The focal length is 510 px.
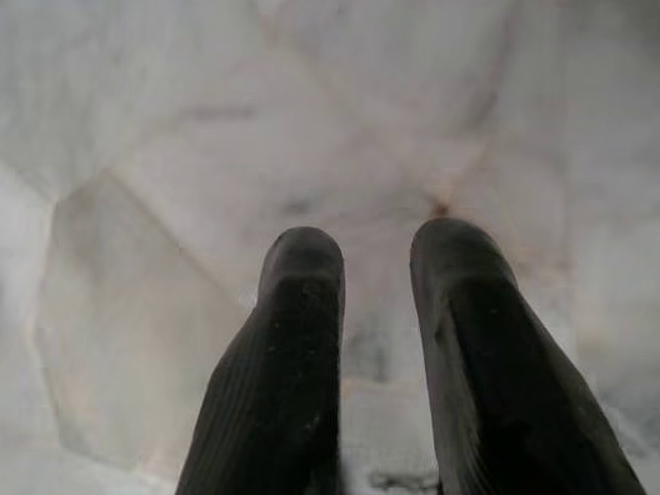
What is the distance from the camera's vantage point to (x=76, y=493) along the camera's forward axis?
2.068ft

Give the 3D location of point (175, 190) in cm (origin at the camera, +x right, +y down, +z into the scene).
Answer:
(-21.0, -7.8, 70.2)

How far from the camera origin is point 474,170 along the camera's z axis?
80.1 centimetres

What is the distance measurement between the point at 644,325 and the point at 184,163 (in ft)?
2.491

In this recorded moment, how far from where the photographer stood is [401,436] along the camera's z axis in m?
0.699

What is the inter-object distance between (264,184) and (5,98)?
1.190 ft

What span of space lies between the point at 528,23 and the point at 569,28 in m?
0.080

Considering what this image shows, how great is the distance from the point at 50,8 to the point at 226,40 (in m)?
0.258

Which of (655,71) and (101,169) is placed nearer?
(101,169)

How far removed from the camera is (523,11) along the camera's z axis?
85.6 centimetres

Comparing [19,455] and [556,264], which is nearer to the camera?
[19,455]

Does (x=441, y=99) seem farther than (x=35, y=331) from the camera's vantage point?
Yes

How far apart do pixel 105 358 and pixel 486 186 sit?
0.598 meters

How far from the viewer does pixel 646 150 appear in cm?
86.4

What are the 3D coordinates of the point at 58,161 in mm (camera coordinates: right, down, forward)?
(-361, -114, 681)

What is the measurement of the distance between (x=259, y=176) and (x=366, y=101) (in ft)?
0.699

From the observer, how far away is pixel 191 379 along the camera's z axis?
669 millimetres

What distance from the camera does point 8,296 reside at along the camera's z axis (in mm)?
647

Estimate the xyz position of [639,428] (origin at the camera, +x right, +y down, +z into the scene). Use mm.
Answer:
(480, 280, 787)

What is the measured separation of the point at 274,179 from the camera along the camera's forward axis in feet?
2.405

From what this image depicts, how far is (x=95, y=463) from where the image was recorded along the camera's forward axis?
0.637 m
